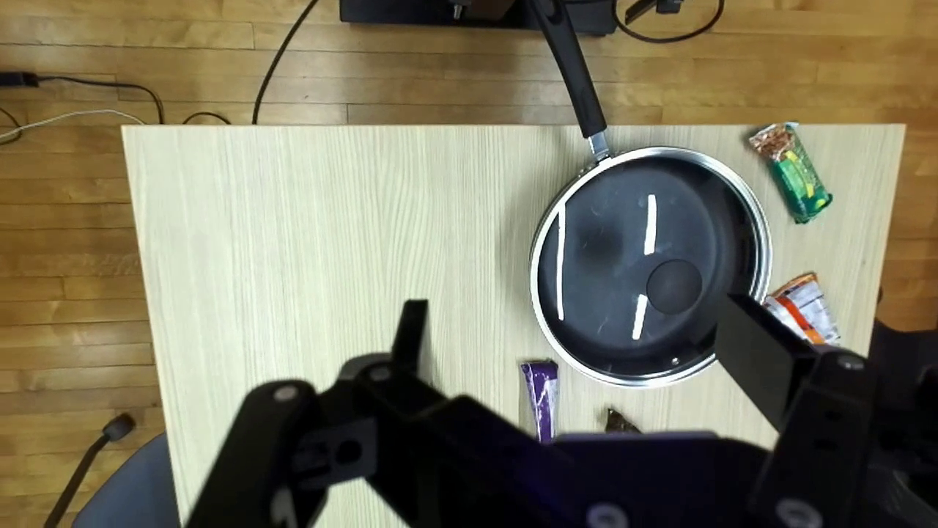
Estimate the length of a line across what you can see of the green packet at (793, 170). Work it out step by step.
True span ≈ 12.1 cm
Edge pixels: (767, 126), (819, 213)
Apparent span = √((819 − 767)² + (213 − 126)²) = 101 px
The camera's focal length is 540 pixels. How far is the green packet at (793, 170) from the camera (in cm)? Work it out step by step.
Depth = focal length × true span ÷ apparent span = 540 × 12.1 ÷ 101 = 64.7 cm
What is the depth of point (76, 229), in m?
1.266
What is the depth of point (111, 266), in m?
1.295
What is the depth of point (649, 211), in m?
0.639
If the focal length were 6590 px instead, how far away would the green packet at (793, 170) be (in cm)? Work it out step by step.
Depth = focal length × true span ÷ apparent span = 6590 × 12.1 ÷ 101 = 789.5 cm
